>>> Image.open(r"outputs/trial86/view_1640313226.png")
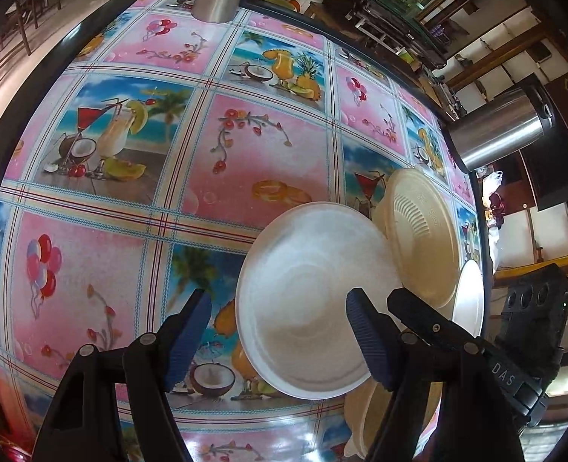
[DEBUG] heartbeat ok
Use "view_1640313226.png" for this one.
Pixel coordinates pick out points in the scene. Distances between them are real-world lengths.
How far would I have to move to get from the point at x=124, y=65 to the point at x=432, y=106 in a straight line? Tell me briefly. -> Best guess: 60.4 cm.
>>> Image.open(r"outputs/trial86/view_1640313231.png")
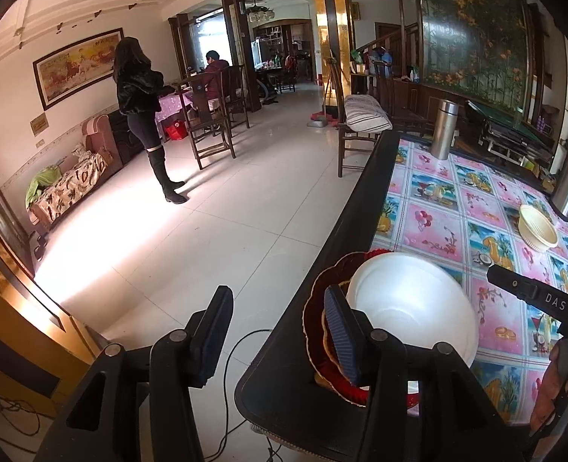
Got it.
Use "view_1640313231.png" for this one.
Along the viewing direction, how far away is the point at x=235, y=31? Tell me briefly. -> Looks like 286.3 cm.
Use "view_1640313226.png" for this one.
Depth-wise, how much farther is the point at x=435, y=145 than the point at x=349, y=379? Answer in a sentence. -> It's 23.7 cm farther away.
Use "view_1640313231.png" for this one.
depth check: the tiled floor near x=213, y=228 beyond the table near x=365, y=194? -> Yes.
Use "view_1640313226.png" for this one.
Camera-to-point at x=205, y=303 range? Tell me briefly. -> About 10.5 cm from the camera.
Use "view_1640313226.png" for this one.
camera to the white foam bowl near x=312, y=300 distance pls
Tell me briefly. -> Maybe 18.3 cm.
